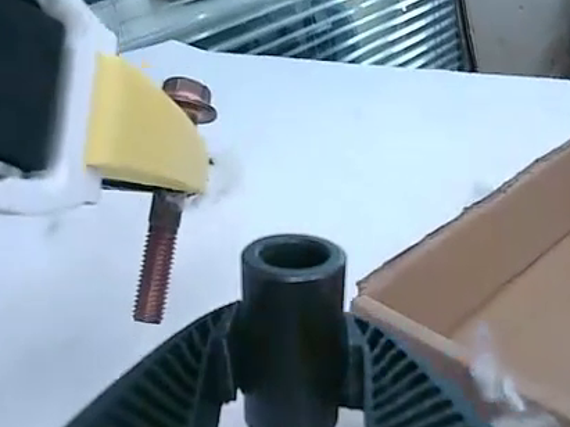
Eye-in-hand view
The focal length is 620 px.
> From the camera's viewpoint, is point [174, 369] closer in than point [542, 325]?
Yes
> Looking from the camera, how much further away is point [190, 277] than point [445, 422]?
Roughly 18.6 centimetres
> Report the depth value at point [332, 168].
Roughly 34.7 centimetres
